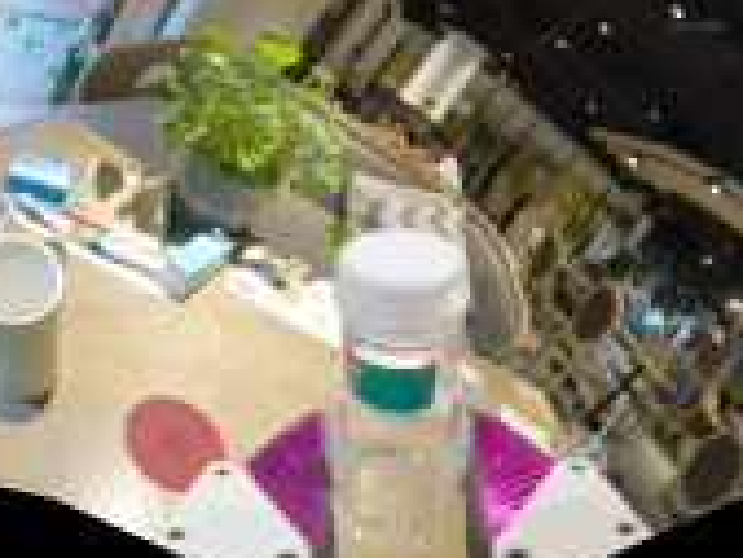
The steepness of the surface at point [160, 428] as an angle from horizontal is 2 deg.
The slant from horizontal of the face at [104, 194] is 29 deg.
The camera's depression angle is 24 deg.
